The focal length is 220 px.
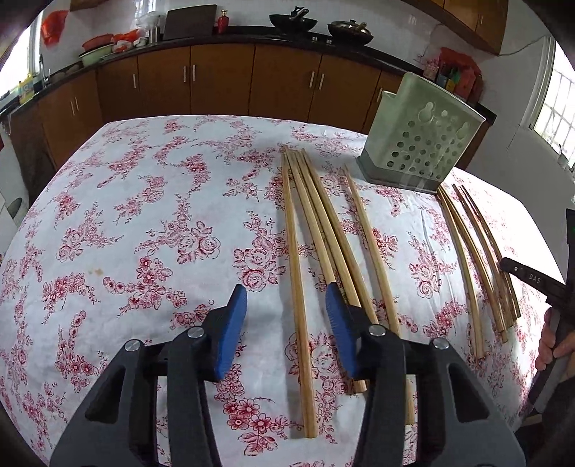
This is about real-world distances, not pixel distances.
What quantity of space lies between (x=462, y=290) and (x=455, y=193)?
0.21m

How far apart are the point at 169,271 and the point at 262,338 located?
0.08m

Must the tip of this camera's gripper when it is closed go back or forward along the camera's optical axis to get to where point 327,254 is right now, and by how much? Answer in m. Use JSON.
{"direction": "forward", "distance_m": 0.042}

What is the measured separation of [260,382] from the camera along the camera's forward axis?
0.11m

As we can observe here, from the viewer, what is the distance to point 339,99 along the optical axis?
3.804 ft

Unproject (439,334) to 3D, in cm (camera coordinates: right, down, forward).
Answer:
(12.6, 8.4, 13.7)

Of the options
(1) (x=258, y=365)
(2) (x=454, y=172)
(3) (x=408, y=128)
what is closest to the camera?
(1) (x=258, y=365)

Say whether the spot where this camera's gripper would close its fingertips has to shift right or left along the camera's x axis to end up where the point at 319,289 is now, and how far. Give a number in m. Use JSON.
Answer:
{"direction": "right", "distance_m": 0.023}

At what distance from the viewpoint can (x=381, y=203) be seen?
0.23m

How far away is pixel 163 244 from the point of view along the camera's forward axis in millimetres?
154

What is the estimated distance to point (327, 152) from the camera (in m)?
0.28

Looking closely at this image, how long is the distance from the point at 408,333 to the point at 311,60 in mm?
1342

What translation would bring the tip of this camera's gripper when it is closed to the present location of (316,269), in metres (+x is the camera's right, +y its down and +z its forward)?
(0.023, -0.008, 0.033)

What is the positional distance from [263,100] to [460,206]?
124.4 cm

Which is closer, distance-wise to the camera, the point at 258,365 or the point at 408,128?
the point at 258,365

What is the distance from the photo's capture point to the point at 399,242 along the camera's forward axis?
0.20 meters

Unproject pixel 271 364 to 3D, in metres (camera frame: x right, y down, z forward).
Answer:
(-0.009, 0.077, 0.115)

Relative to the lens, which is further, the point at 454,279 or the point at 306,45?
the point at 306,45

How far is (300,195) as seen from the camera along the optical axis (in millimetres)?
208

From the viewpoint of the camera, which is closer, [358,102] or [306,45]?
[306,45]

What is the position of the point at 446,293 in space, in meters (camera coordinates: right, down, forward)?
(0.151, 0.057, 0.164)

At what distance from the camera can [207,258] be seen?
0.504 ft

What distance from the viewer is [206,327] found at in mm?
81

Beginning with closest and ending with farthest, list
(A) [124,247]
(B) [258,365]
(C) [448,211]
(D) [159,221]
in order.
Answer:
(B) [258,365] → (A) [124,247] → (D) [159,221] → (C) [448,211]

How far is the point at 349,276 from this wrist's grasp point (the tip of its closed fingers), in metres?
0.05

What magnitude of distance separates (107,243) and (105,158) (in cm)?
15.7

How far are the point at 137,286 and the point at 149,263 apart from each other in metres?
0.02
